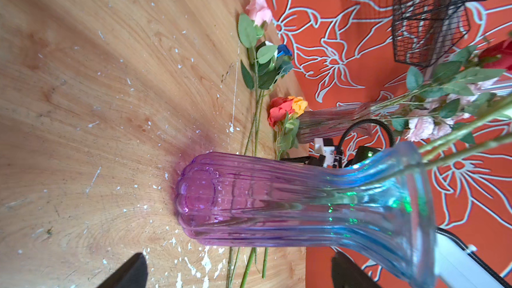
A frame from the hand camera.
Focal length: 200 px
If the small pink rose at (x=259, y=14) and the vase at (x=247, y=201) were lined up directly in front of the lens without changing how far each is from it, which would stay fully visible, the vase or the small pink rose at (x=259, y=14)?

the vase

If rows were numbered upward starting from the bottom edge, which of the small pink rose at (x=259, y=14) or the vase would be in a lower-numbered row?

the vase

To approach the small pink rose at (x=259, y=14) from its side facing away from the gripper, should you come in from the left or right, in the camera's view?

right

With focus locked on the small pink rose at (x=259, y=14), does the vase sit in front of the focus or behind the focus?

in front of the focus

